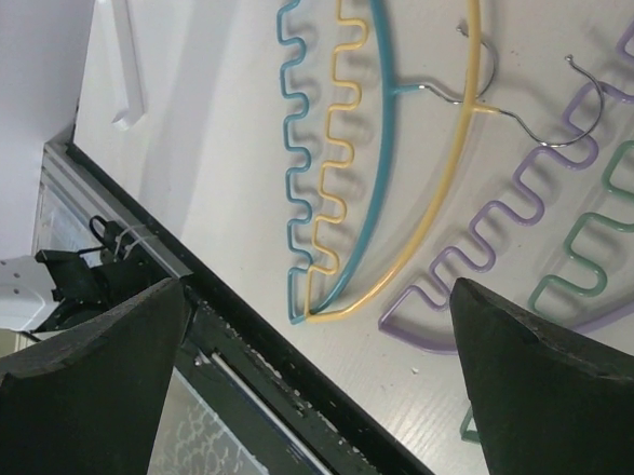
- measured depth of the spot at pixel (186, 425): 24.1 inches
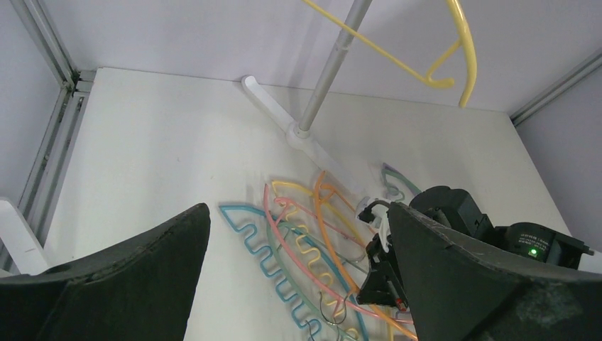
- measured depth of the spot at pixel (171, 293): 4.1 inches
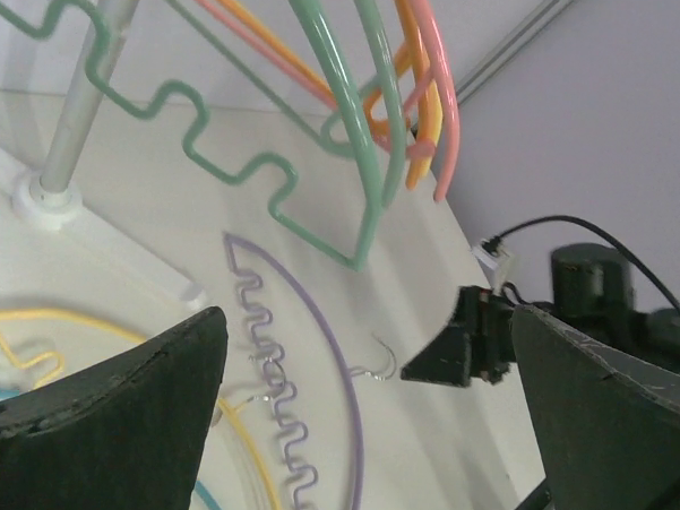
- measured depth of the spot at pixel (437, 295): 32.0 inches
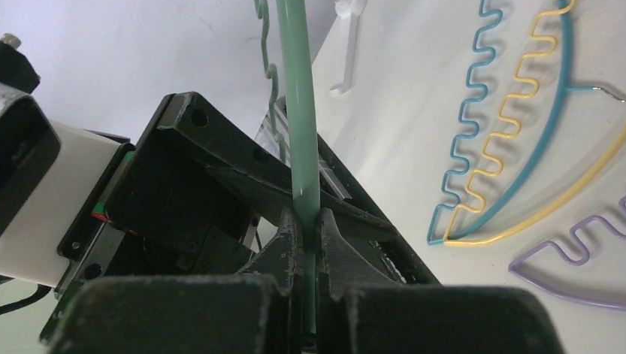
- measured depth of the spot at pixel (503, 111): 15.4 inches
